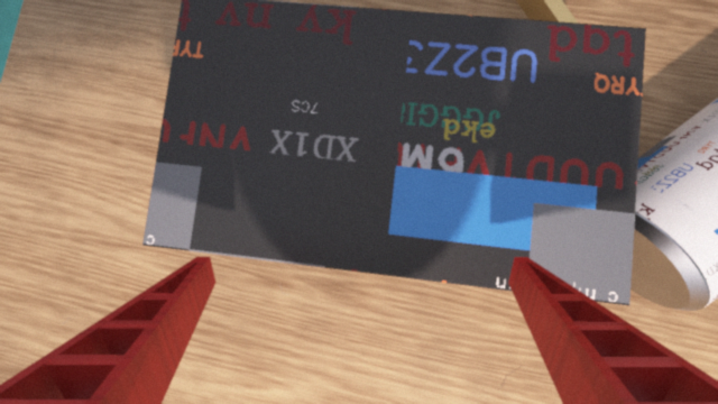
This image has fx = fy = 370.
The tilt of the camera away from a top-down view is 6°.
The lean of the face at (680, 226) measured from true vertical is 72°.
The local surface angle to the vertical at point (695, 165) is 45°.
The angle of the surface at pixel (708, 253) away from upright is 84°.
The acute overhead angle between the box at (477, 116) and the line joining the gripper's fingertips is 7°.
